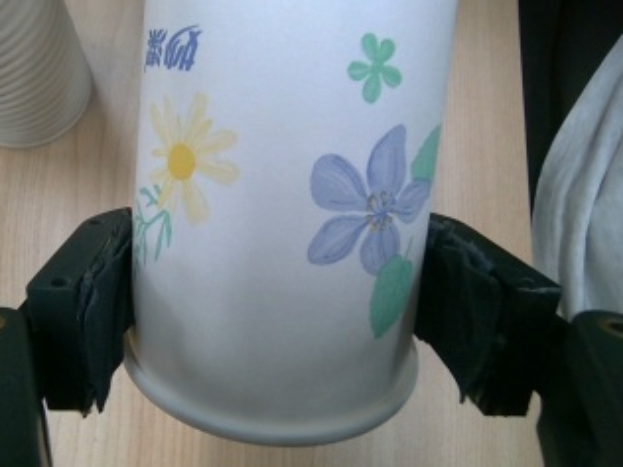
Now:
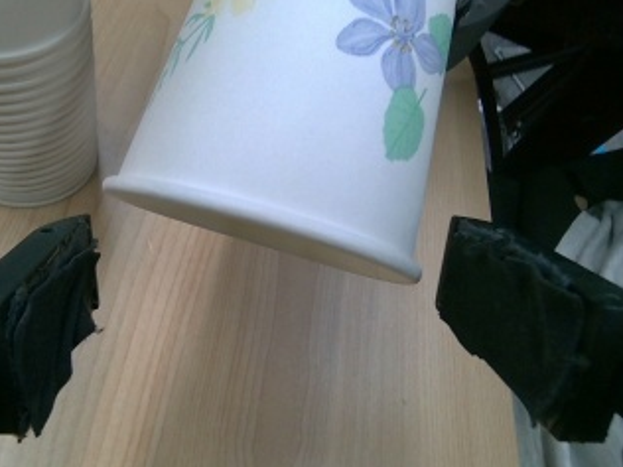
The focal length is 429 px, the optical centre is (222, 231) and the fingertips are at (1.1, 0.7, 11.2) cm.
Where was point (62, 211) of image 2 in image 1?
[72, 143]
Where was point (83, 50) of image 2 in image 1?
out of view
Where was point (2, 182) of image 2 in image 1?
[10, 130]
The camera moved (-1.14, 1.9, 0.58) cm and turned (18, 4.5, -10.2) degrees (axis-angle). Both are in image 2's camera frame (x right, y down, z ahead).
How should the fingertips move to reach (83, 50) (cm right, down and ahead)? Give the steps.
In image 1: out of view, so can't triangulate
Depth ≈ 16.0 cm
Right of the camera = (x − centre x) × depth / focal length = (83 − 222) × 16.0 / 429 = -5.2 cm
Down from the camera = (y − centre y) × depth / focal length = (50 − 231) × 16.0 / 429 = -6.8 cm
Offset = (right, down, depth) − fingertips = (-5.2, -6.8, 16.0) − (1.1, 0.7, 11.2) = (-6.3, -7.5, 4.8) cm
Would the fingertips close on that exact spot? no
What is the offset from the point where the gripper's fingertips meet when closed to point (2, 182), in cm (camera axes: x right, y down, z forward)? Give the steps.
In image 1: (10, 130)
Lens distortion: small
Corrected for the turn = (10, 130) rotated by (-18, -4.5, 10.2) degrees = (-15, 226)
Parallax in y = 226 − 182 = 44 px
Pixels from centre = 226 − 231 = -5 px
Depth = (focal length × move down − pixels from centre × move ahead) / parallax = (429 × 1.9 − (-5) × 0.58) / 44 = (815.1 − (-2.9)) / 44 = 818 / 44 = 18.6 cm
Right of the camera = (x − centre x) × depth / focal length = (2 − 222) × 18.6 / 429 = -9.5 cm
Down from the camera = (y − centre y) × depth / focal length = (182 − 231) × 18.6 / 429 = -2.1 cm
Offset = (right, down, depth) − fingertips = (-9.5, -2.1, 18.6) − (1.1, 0.7, 11.2) = (-10.6, -2.8, 7.4) cm
Would the fingertips close on that exact spot? no
